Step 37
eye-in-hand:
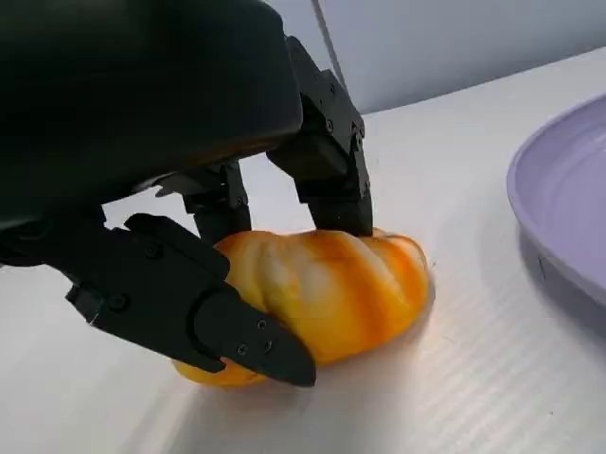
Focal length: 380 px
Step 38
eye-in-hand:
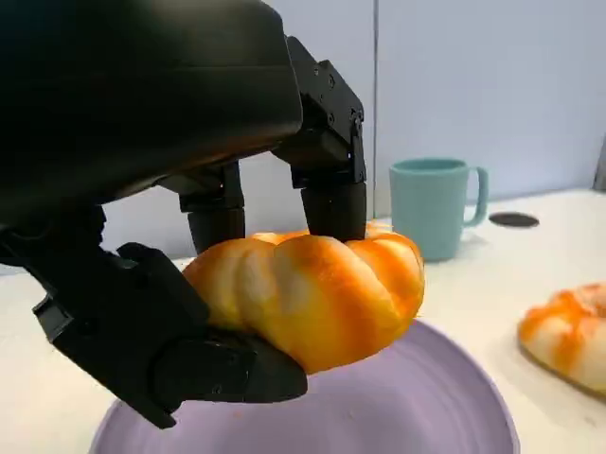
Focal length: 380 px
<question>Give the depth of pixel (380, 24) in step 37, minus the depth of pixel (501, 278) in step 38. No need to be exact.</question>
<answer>9 centimetres.</answer>
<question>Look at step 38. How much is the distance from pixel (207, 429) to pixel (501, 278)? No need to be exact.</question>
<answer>24 centimetres.</answer>
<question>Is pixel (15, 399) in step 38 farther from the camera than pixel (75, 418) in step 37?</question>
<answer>Yep.</answer>
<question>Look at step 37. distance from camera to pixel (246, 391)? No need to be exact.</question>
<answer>16 centimetres.</answer>
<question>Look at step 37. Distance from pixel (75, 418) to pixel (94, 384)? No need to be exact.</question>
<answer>2 centimetres.</answer>
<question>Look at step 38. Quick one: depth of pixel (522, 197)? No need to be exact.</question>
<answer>47 centimetres.</answer>
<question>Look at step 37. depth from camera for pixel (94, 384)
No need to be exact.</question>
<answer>20 centimetres.</answer>
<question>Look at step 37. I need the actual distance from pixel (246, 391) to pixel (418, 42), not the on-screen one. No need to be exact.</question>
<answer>37 centimetres.</answer>
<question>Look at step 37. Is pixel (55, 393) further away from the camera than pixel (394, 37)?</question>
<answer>Nope.</answer>
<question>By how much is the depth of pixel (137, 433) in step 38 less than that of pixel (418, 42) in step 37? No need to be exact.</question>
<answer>20 centimetres.</answer>
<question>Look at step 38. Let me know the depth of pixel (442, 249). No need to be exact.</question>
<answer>33 centimetres.</answer>
